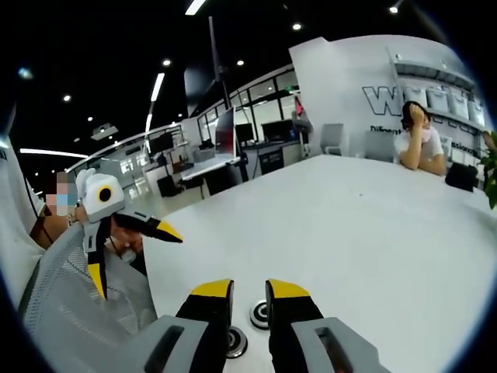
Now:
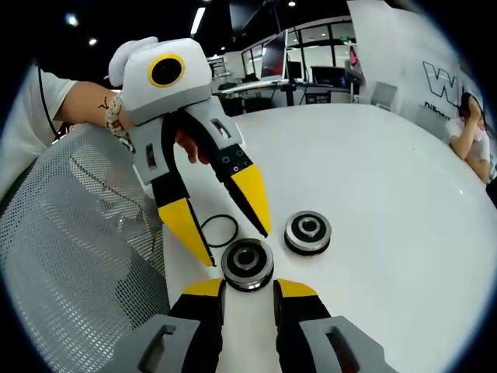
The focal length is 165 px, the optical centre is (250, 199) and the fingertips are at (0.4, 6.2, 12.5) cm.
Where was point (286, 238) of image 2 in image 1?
[252, 322]
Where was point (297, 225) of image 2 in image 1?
[257, 312]
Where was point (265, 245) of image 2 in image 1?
[237, 329]
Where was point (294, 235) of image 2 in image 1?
[257, 320]
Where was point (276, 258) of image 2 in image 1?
[247, 334]
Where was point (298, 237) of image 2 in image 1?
[260, 320]
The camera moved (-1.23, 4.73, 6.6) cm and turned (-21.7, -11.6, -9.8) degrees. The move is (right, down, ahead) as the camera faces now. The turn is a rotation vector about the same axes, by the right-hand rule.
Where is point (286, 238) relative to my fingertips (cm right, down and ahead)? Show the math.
In image 1: (252, 322)
Lens distortion: too large to triangulate
Depth ≈ 14.0 cm
Right of the camera ≈ 3.2 cm
Down from the camera ≈ 3.4 cm
From the fingertips = (right, down, depth) − fingertips = (3.2, 3.4, 14.0) − (0.4, 6.2, 12.5) = (2.8, -2.8, 1.5) cm
Is that point where the fingertips would close? no
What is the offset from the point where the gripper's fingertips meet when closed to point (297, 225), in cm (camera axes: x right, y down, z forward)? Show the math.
In image 1: (257, 312)
Lens distortion: too large to triangulate
Depth ≈ 14.1 cm
Right of the camera ≈ 4.3 cm
Down from the camera ≈ 2.3 cm
From the fingertips = (right, down, depth) − fingertips = (4.3, 2.3, 14.1) − (0.4, 6.2, 12.5) = (3.9, -3.9, 1.6) cm
Is that point where the fingertips would close? no
